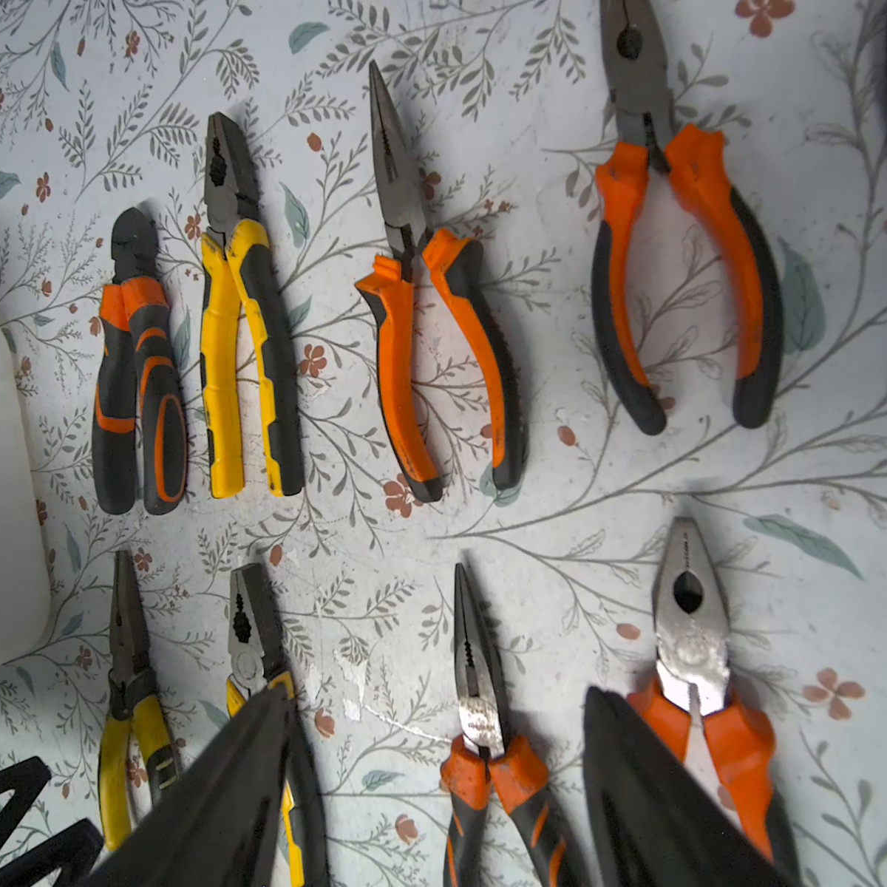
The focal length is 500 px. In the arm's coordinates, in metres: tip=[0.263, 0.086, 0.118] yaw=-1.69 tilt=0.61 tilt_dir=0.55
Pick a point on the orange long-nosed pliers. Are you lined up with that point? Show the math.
Orange long-nosed pliers: at (481, 738)
Going straight down, the gripper lands at: (556, 574)
Error right in the picture ≈ -0.027 m
Error up in the picture ≈ -0.062 m
Picture right, in the arm's axes = (cos(yaw), sin(yaw)) = (cos(-1.69), sin(-1.69)) = (-0.119, -0.993)
Picture up, in the arm's axes = (-sin(yaw), cos(yaw)) = (0.993, -0.119)
Move = error right × picture right + error up × picture up = -0.027 × (-0.119, -0.993) + (-0.062) × (0.993, -0.119) = (-0.058, 0.034) m
Goal = tip + move = (0.263, 0.086) + (-0.058, 0.034) = (0.205, 0.120) m
Length of the move = √((-0.058)² + 0.034²) = 0.067 m
Lined up (within 0.02 m)? 0.067 ≥ 0.02, so no
